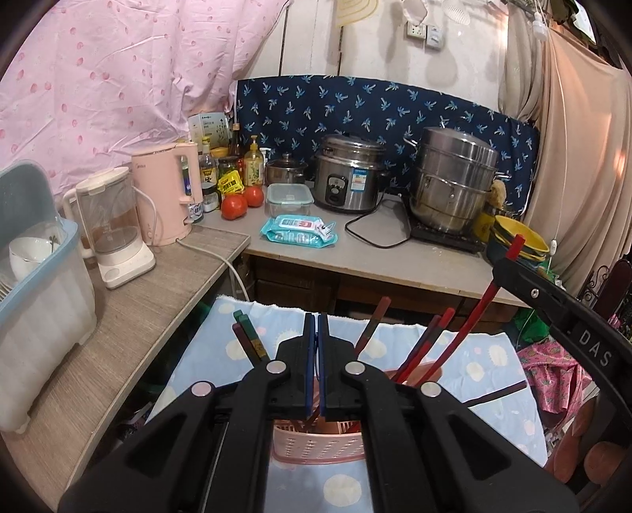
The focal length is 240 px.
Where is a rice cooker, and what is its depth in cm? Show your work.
Location: (348, 178)
Edges: (315, 169), (380, 179)
Span in pixels = √((380 - 315)² + (179 - 169)²) = 66 px
Physical span ≈ 22.7 cm
Distance = focal length · physical span / span in pixels = 240 · 22.7 / 66 = 82.5 cm
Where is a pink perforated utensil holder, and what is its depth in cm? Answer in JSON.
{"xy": [316, 448], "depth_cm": 18.9}
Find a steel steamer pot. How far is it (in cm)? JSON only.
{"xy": [454, 178], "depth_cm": 61.3}
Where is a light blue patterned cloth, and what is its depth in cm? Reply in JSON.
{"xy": [478, 355], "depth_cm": 39.6}
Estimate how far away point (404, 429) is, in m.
0.049
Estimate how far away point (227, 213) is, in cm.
72.4
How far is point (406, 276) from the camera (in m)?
0.578
